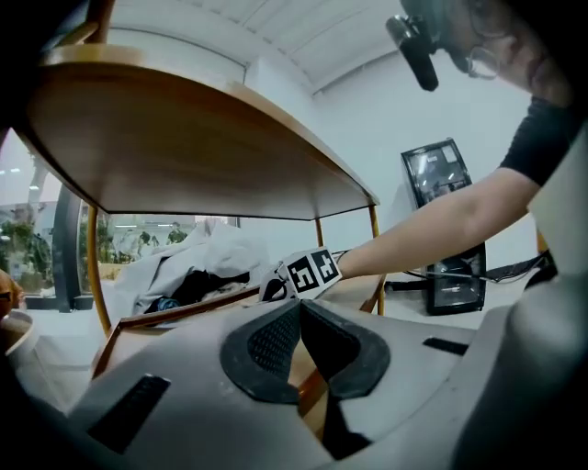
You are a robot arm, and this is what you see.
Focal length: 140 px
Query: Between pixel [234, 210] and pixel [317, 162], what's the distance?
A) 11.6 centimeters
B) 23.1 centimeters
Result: B
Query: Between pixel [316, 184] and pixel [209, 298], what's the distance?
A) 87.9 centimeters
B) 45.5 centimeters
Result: B
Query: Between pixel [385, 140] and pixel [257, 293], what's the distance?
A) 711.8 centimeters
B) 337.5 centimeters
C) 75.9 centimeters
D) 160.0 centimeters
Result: D
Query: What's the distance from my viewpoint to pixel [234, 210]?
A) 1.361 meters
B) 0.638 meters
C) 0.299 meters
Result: C
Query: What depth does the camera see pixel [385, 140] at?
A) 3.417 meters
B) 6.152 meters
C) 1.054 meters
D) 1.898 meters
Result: C
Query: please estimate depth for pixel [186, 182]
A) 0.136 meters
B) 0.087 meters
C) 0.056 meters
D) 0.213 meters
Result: A
